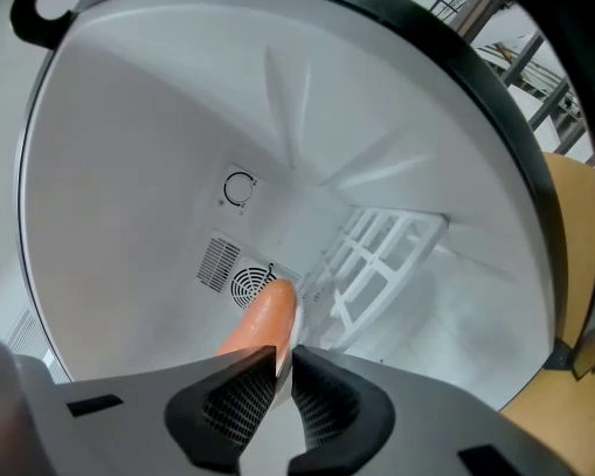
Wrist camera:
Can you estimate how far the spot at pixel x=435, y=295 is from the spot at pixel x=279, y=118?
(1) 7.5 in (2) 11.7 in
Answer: 2
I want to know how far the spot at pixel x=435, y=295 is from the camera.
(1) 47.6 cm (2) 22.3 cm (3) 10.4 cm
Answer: 2
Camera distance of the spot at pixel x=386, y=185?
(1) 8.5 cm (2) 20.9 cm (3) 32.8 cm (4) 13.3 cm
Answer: 1
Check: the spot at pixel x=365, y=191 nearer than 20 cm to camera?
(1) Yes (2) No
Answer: 1
